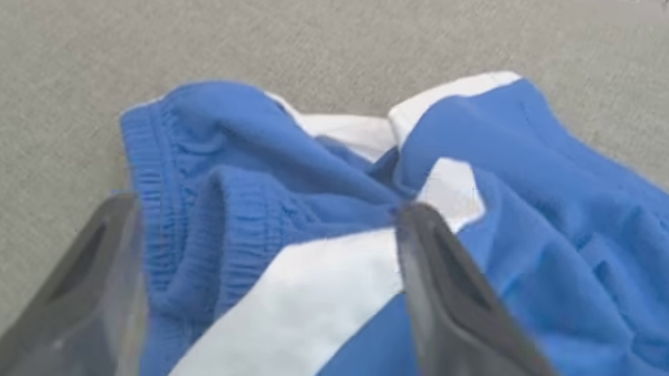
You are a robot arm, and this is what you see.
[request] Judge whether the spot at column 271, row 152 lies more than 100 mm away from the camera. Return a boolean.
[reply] true
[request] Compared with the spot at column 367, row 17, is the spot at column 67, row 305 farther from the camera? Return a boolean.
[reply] false
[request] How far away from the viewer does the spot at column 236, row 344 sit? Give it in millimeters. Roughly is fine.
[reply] 161 mm
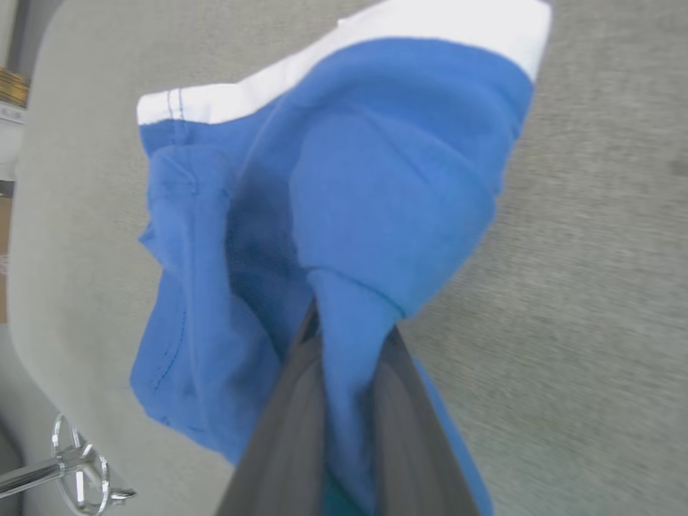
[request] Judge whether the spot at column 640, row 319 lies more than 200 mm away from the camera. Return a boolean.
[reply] false
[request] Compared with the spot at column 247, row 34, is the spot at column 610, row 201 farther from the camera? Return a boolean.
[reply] false
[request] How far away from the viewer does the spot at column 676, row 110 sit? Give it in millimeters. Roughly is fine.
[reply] 125 mm
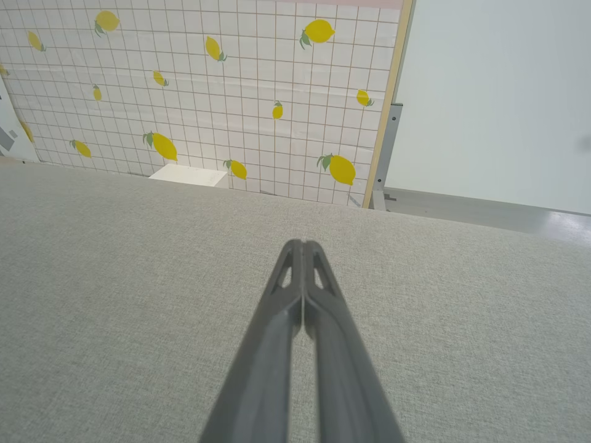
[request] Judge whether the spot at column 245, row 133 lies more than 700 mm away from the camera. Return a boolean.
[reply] true
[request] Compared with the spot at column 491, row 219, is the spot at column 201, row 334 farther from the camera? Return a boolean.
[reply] false
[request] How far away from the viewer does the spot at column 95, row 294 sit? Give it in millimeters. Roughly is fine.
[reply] 276 mm
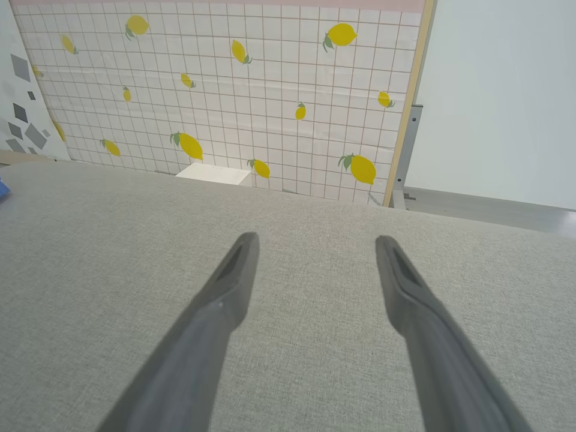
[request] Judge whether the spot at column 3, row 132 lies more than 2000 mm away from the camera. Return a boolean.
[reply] false
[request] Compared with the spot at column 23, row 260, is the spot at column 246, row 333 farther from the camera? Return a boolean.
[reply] false
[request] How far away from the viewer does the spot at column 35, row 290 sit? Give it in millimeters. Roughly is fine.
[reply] 288 mm
